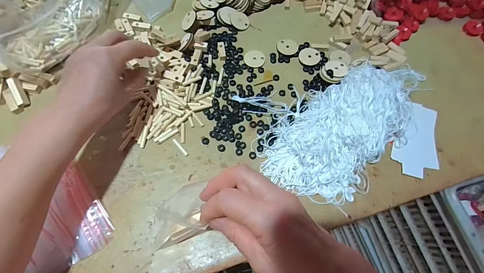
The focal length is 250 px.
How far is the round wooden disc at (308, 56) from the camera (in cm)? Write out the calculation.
Opposite edges: (298, 57), (321, 57)
Real size: about 3.8 cm
Size in the image = 321 - 298 = 23 px
Distance = focal length * real size / size in the image = 250 * 3.8 / 23 = 41.3 cm
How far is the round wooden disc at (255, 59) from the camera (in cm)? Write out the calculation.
Opposite edges: (243, 59), (265, 59)
Real size: about 3.5 cm
Size in the image = 265 - 243 = 22 px
Distance = focal length * real size / size in the image = 250 * 3.5 / 22 = 39.8 cm
